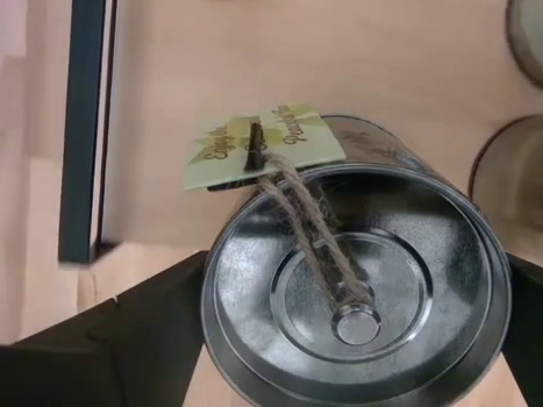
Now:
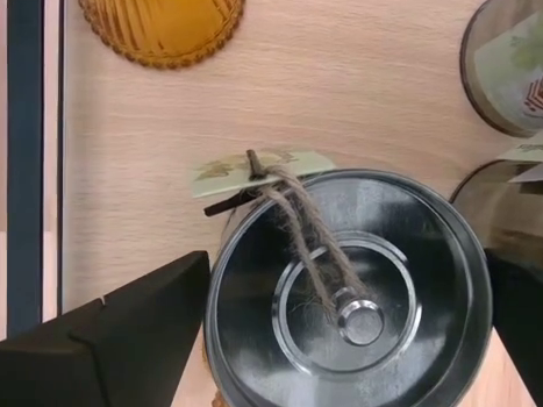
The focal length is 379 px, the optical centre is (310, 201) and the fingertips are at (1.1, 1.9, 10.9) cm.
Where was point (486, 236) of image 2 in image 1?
[514, 192]
